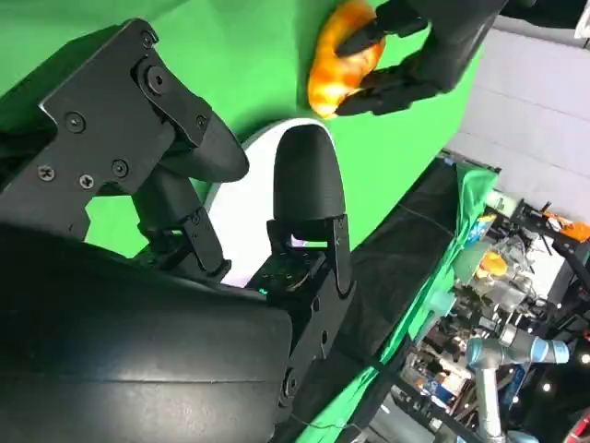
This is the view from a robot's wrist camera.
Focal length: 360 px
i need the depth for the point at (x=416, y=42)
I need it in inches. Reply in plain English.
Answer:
The camera is separated from the point at (x=416, y=42) by 16.9 in.
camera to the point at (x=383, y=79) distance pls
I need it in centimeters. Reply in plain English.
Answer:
The point at (x=383, y=79) has a depth from the camera of 27.8 cm.
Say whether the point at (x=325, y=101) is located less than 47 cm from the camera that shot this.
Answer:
Yes
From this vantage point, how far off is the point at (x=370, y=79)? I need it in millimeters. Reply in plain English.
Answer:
Relative to the camera, the point at (x=370, y=79) sits at a depth of 291 mm.
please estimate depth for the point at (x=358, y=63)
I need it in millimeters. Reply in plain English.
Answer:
Looking through the camera, the point at (x=358, y=63) is about 290 mm away.
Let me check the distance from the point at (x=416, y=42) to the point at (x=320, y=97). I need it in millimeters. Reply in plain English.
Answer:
Straight-line distance, the point at (x=416, y=42) to the point at (x=320, y=97): 206 mm.
